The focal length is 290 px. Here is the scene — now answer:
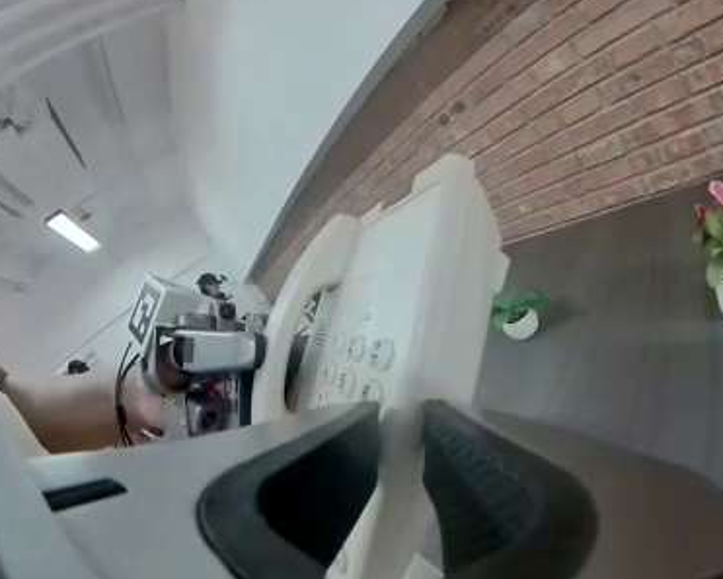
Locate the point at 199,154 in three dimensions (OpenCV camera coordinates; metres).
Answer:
(-1.479, -1.167, 2.353)

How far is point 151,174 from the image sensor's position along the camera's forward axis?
122.94 inches

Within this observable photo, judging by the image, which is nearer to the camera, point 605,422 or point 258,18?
point 605,422

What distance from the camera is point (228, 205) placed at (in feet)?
8.292

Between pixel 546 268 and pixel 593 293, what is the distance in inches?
7.48

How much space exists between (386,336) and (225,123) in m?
1.989

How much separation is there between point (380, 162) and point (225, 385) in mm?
1031

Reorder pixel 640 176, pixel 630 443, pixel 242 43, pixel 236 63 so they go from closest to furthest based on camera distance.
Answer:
pixel 630 443, pixel 640 176, pixel 242 43, pixel 236 63

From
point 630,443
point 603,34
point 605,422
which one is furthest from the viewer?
point 603,34

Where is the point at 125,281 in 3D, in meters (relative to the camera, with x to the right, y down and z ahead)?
(-3.395, -0.050, 3.730)

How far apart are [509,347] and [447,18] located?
0.814 m

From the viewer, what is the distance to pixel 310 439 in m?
0.078

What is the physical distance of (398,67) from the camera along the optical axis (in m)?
0.758

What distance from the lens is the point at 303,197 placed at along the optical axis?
1737 millimetres

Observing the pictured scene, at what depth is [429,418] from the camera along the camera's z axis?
101 millimetres

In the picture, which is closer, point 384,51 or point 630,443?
point 630,443

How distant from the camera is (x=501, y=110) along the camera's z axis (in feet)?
2.072

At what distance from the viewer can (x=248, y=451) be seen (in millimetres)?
68

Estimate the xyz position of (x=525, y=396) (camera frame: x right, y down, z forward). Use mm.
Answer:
(227, 157, 369)

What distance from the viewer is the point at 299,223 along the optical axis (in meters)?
2.002

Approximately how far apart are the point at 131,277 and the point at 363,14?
461.6cm

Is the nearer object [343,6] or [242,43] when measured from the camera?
[343,6]

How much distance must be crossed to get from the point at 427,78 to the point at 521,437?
3.066 ft
